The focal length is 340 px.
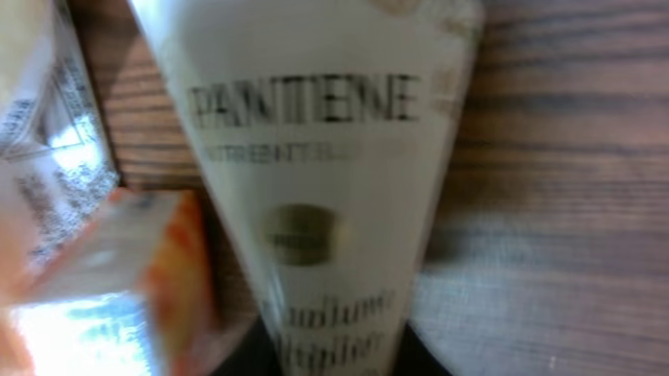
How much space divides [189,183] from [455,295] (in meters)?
0.088

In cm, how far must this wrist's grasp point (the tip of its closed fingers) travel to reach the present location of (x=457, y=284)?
3.7

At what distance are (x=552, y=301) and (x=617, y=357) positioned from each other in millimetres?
25

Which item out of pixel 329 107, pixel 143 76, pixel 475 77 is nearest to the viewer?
pixel 329 107

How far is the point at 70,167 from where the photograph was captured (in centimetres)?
10.1

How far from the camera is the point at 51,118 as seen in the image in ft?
0.313

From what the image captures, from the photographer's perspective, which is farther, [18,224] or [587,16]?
[18,224]

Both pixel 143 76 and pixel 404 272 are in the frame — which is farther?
pixel 143 76

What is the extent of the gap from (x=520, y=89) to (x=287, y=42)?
0.178 ft

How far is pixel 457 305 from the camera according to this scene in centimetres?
9.9

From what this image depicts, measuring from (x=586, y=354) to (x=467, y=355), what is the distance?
0.032 meters

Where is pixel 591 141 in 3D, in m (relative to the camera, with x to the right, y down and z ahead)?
(0.057, -0.010, 0.074)

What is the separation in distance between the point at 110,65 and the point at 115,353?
79 millimetres

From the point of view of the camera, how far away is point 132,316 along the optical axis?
3.13 inches

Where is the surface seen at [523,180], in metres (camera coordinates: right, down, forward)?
(0.046, -0.002, 0.081)

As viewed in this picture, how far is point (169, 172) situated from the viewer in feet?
0.354

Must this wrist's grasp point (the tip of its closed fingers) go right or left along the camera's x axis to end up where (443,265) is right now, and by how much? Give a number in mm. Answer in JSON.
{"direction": "right", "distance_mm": 32}

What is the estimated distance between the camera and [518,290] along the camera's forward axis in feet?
0.302

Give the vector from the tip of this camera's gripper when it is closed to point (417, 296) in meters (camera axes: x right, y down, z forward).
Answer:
(0.026, -0.002, 0.006)

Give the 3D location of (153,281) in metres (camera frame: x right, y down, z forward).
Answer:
(-0.045, 0.024, 0.085)

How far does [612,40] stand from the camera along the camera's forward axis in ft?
0.219

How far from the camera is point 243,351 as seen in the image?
6.1 centimetres

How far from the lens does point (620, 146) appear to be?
2.88 inches

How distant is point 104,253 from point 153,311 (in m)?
0.022

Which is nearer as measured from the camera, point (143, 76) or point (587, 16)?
point (587, 16)

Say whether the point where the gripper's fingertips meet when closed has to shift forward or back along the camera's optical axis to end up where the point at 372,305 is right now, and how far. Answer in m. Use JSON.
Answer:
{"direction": "back", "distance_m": 0.033}

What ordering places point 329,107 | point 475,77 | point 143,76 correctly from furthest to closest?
point 143,76 → point 475,77 → point 329,107
